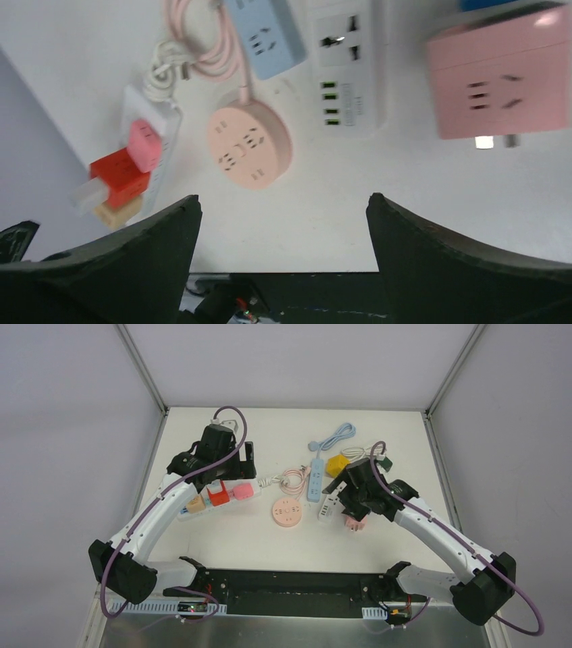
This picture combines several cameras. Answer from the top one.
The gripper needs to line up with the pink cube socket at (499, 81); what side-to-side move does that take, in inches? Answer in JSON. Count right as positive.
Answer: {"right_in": 4.4}
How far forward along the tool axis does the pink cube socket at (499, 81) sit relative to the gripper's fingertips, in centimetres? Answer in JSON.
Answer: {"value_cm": 4.7}
